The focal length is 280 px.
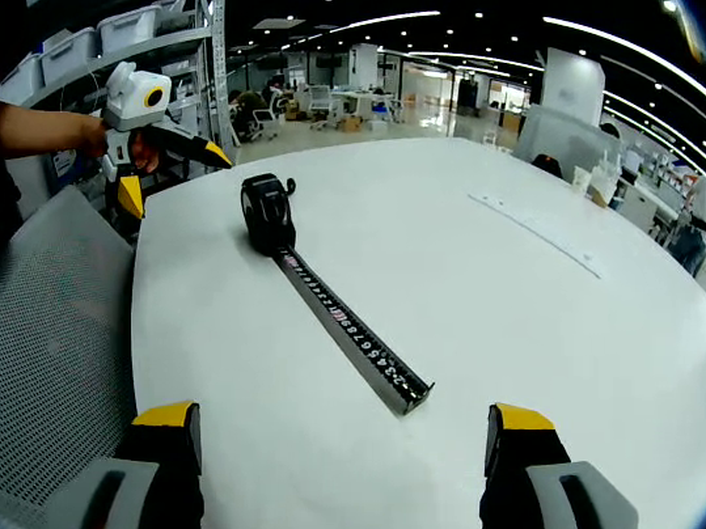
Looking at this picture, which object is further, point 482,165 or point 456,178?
point 482,165

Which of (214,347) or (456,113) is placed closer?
(214,347)

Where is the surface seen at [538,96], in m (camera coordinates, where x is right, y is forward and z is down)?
(3.457, 3.553, -3.115)

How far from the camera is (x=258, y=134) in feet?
11.58

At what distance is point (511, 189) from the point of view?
22.16 inches

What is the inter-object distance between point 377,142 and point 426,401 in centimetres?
78.3

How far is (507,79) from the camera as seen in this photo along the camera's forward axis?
4.03m

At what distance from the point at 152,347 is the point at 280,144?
3.61 metres

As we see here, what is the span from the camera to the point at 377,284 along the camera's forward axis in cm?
28.4

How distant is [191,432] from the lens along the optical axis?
0.08 metres

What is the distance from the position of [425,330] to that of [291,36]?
598.1 centimetres

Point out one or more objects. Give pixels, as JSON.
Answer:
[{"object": "grey mesh chair", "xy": [26, 330]}]

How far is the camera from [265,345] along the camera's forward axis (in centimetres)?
21.7

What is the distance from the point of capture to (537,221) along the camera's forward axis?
0.43 m

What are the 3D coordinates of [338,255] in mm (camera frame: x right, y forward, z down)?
(-17, 319, -10)

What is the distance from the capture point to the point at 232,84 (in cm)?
405.9

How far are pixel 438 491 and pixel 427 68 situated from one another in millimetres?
6261

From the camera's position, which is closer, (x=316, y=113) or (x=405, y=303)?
(x=405, y=303)
